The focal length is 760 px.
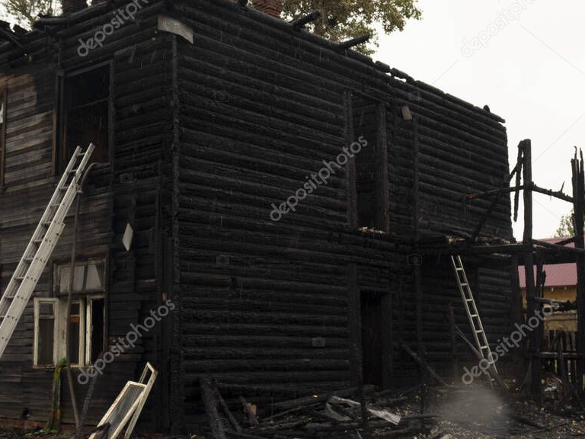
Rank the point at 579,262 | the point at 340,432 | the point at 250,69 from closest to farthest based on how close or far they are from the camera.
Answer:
the point at 340,432 → the point at 250,69 → the point at 579,262

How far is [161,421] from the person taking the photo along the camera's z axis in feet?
39.1

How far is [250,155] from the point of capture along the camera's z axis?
1412 cm

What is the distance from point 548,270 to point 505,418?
83.1 ft

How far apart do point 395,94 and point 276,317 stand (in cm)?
692

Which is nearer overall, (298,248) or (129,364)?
(129,364)

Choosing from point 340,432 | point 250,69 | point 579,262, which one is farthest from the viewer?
point 579,262

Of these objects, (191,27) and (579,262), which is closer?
(191,27)

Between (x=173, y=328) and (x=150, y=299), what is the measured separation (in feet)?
2.30

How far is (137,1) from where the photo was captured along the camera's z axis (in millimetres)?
13486

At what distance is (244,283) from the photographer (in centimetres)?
1351

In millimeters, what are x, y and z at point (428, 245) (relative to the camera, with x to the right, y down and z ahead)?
(3123, 586, 17457)

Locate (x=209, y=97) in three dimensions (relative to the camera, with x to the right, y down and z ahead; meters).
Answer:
(-1.48, -2.19, 13.54)

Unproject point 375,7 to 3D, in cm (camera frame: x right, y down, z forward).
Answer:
(325, -827, 2959)

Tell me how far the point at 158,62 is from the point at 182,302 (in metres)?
4.18

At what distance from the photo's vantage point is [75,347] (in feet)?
44.5

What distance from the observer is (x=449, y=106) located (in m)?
20.0

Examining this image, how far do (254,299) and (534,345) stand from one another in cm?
585

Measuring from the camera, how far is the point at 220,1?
45.7 ft

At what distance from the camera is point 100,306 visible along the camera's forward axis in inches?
531

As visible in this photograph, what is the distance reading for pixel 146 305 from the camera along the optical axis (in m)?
12.5

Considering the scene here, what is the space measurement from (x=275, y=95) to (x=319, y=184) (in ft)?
6.69
